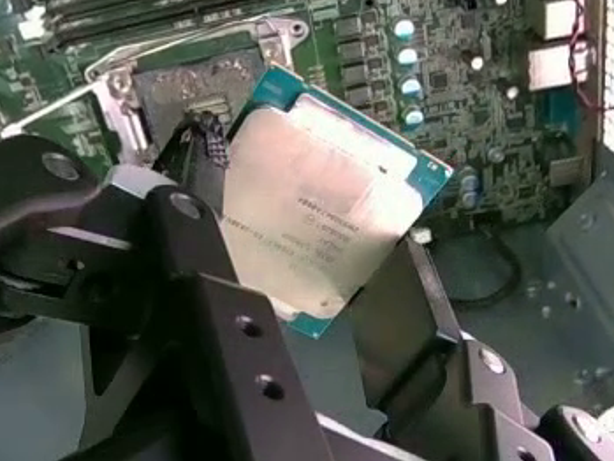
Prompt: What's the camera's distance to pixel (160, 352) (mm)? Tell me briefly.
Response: The range from the camera to pixel (160, 352) is 91 millimetres.

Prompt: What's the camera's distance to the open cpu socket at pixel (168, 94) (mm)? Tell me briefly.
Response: The range from the camera to the open cpu socket at pixel (168, 94) is 318 millimetres.

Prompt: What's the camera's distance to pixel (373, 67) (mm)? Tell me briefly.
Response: The range from the camera to pixel (373, 67) is 318 millimetres.

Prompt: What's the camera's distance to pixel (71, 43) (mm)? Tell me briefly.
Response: The range from the camera to pixel (71, 43) is 304 millimetres.

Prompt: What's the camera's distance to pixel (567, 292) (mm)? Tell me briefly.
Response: The range from the camera to pixel (567, 292) is 286 millimetres.

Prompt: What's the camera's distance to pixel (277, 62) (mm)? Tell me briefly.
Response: The range from the camera to pixel (277, 62) is 311 millimetres.

